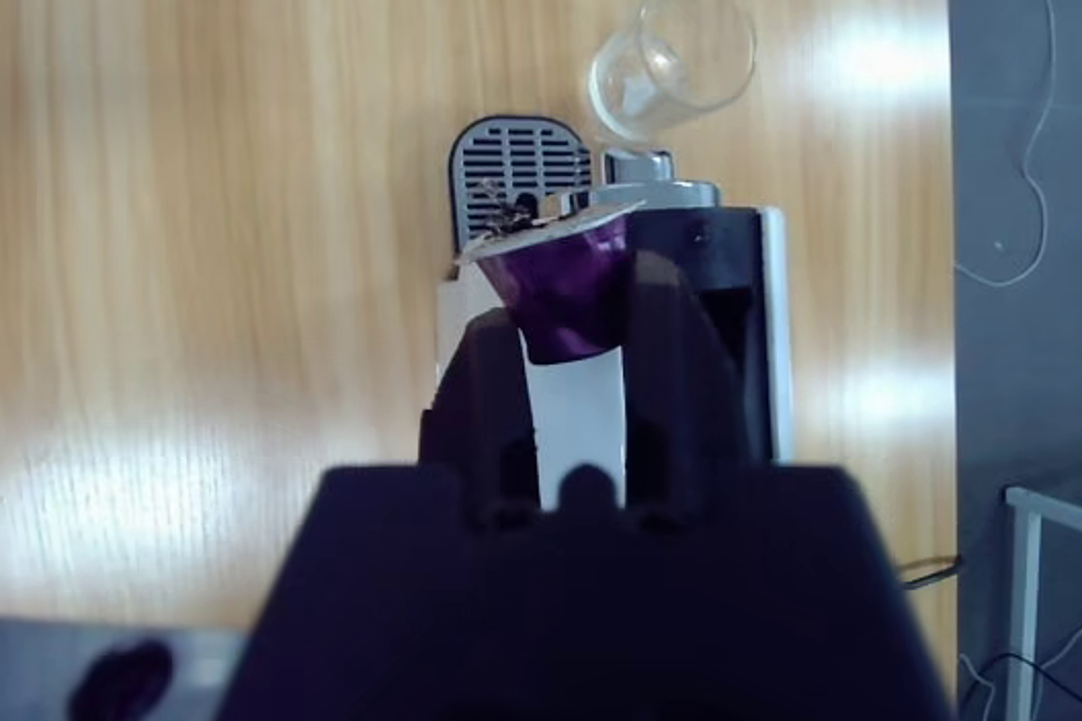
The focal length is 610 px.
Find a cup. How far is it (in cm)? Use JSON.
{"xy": [681, 60], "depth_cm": 39.7}
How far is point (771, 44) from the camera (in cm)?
43.4
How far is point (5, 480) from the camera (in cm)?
29.6
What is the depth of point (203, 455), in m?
0.326
